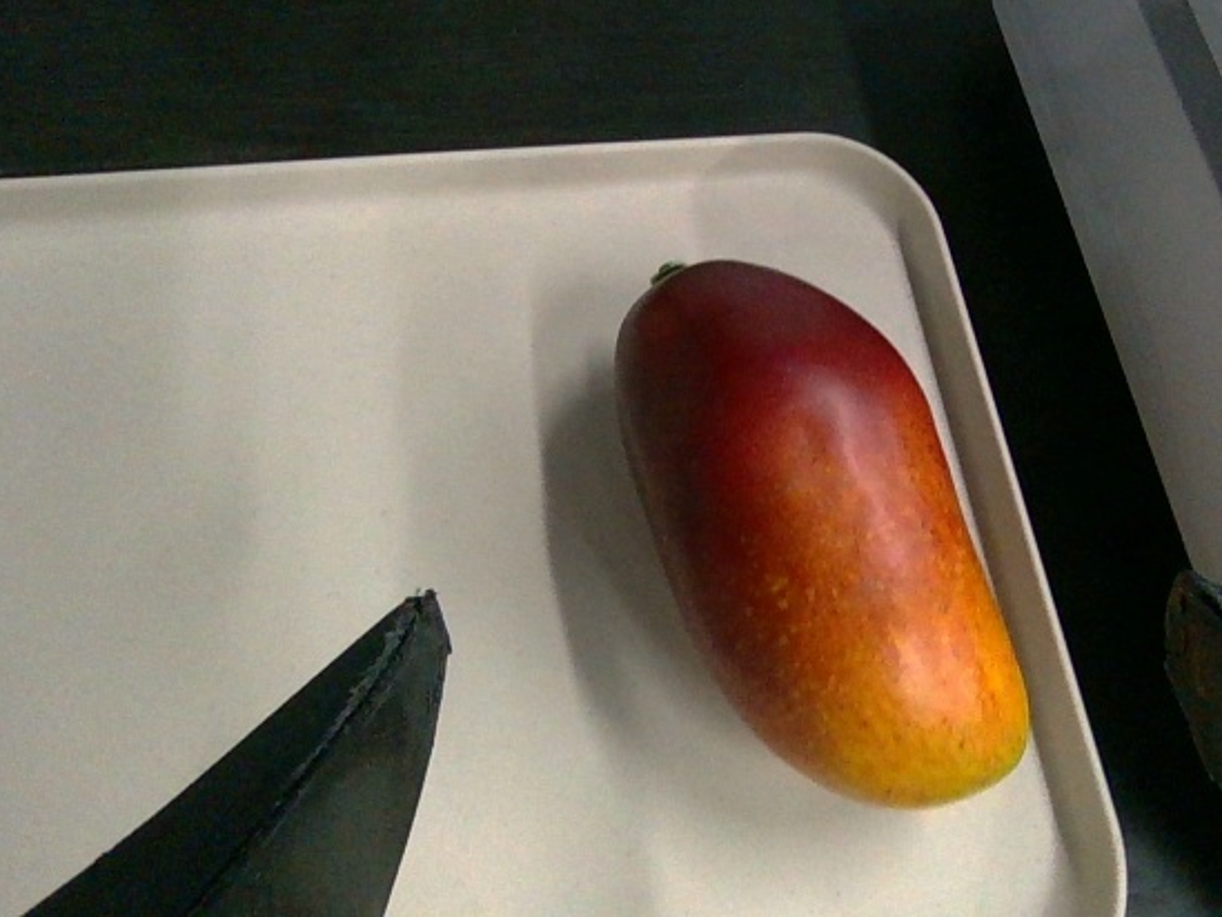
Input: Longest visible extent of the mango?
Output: ~0.109 meters
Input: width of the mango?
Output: ~0.055 meters
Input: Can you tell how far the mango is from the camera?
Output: ~0.151 meters
